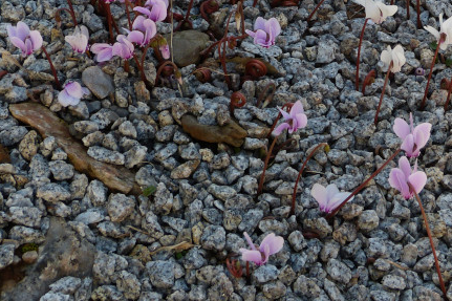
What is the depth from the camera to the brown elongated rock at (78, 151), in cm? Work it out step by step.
Opposite edges: (15, 104), (134, 194)
True size parallel to the image plane: about 9.9 cm
Size in the image = sqrt((134 - 15)^2 + (194 - 104)^2) = 149 px
Focal length: about 1360 px
Distance = focal length * true size / size in the image = 1360 * 9.9 / 149 = 90.4 cm
